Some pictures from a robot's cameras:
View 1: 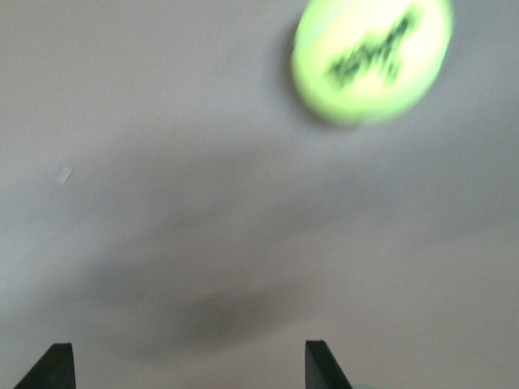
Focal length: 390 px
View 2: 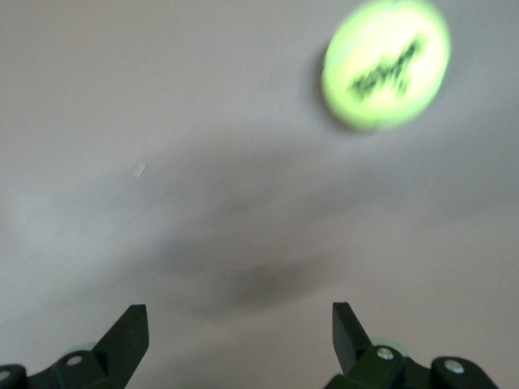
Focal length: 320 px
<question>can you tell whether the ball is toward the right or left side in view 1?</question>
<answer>Right.</answer>
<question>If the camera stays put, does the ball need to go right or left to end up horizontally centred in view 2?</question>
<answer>Left.</answer>
